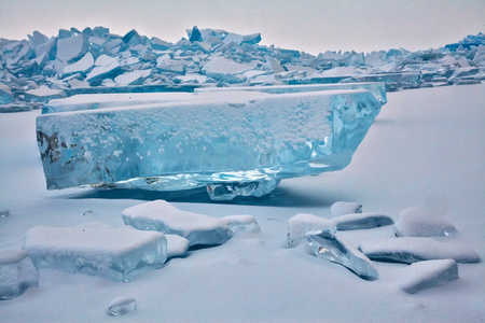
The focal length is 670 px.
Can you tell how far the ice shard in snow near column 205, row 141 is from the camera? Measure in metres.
3.98 m

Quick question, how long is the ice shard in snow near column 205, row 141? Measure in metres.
1.97 m

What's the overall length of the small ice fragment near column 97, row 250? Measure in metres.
0.60 m

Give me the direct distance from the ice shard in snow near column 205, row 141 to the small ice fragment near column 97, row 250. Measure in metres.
1.34 m

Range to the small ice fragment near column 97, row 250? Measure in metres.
2.79 m

